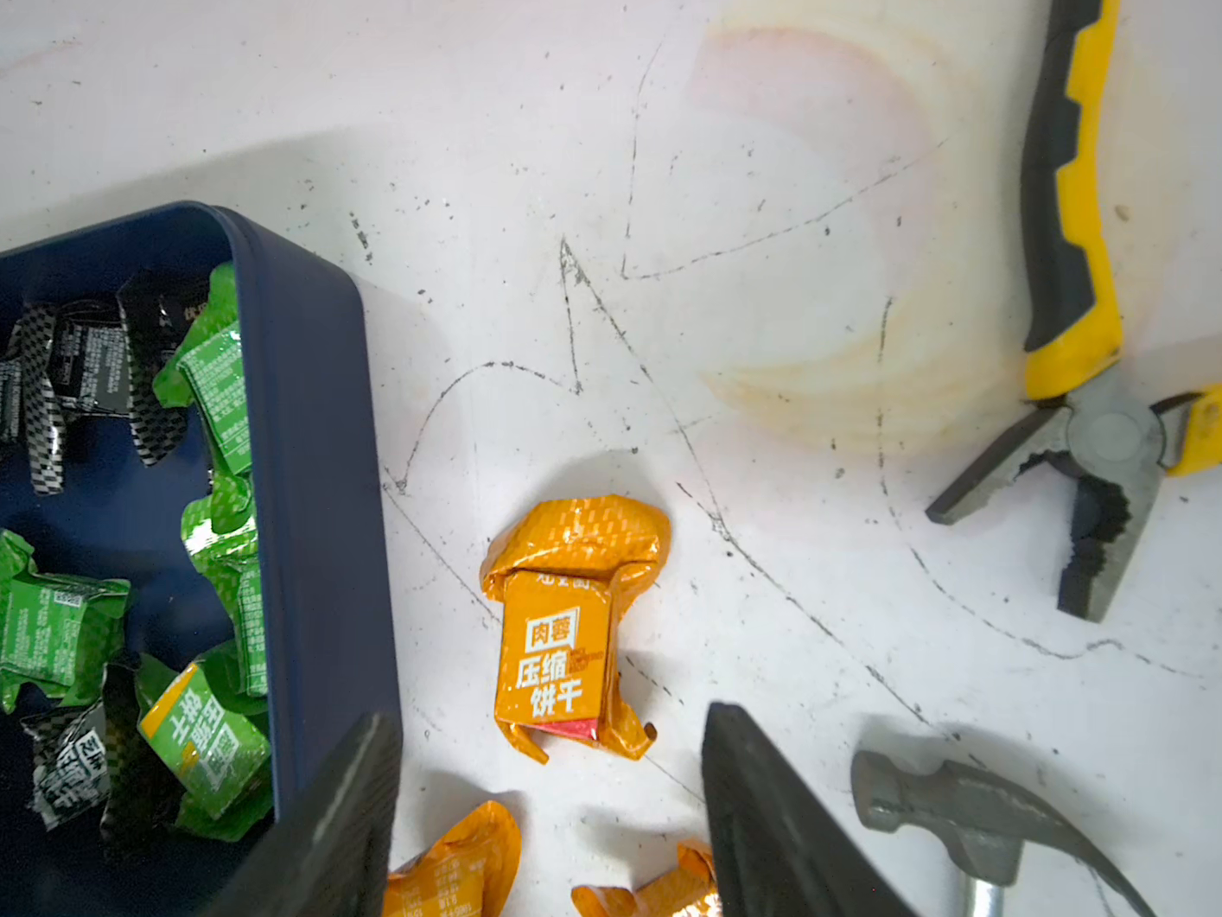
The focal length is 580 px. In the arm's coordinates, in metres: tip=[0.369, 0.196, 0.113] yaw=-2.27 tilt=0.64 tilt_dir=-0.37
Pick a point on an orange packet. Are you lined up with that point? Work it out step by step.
Orange packet: at (579, 559)
Where the gripper would land if it went straight down: (608, 636)
Error right in the picture ≈ -0.010 m
Error up in the picture ≈ 0.021 m
Picture right, in the arm's axes = (cos(yaw), sin(yaw)) = (cos(-2.27), sin(-2.27)) = (-0.644, -0.765)
Picture up, in the arm's axes = (-sin(yaw), cos(yaw)) = (0.765, -0.644)
Move = error right × picture right + error up × picture up = -0.010 × (-0.644, -0.765) + 0.021 × (0.765, -0.644) = (0.023, -0.006) m
Target = tip + move = (0.369, 0.196) + (0.023, -0.006) = (0.392, 0.190) m
Distance to move = √(0.023² + (-0.006)²) = 0.024 m
Lined up (within 0.02 m)? 0.024 ≥ 0.02, so no
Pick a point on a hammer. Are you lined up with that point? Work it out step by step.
Hammer: at (982, 815)
Where the gripper would land if it went straight down: (608, 636)
Error right in the picture ≈ 0.095 m
Error up in the picture ≈ -0.037 m
Picture right, in the arm's axes = (cos(yaw), sin(yaw)) = (cos(-2.27), sin(-2.27)) = (-0.644, -0.765)
Picture up, in the arm's axes = (-sin(yaw), cos(yaw)) = (0.765, -0.644)
Move = error right × picture right + error up × picture up = 0.095 × (-0.644, -0.765) + (-0.037) × (0.765, -0.644) = (-0.089, -0.049) m
Target = tip + move = (0.369, 0.196) + (-0.089, -0.049) = (0.280, 0.147) m
Distance to move = √((-0.089)² + (-0.049)²) = 0.102 m
Lined up (within 0.02 m)? 0.102 ≥ 0.02, so no
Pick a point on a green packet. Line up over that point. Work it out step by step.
Green packet: at (204, 725)
Where the gripper would land if it went straight down: (608, 636)
Error right in the picture ≈ -0.138 m
Error up in the picture ≈ -0.035 m
Picture right, in the arm's axes = (cos(yaw), sin(yaw)) = (cos(-2.27), sin(-2.27)) = (-0.644, -0.765)
Picture up, in the arm's axes = (-sin(yaw), cos(yaw)) = (0.765, -0.644)
Move = error right × picture right + error up × picture up = -0.138 × (-0.644, -0.765) + (-0.035) × (0.765, -0.644) = (0.062, 0.128) m
Target = tip + move = (0.369, 0.196) + (0.062, 0.128) = (0.431, 0.324) m
Distance to move = √(0.062² + 0.128²) = 0.142 m
Lined up before the move (within 0.02 m)? 0.142 ≥ 0.02, so no
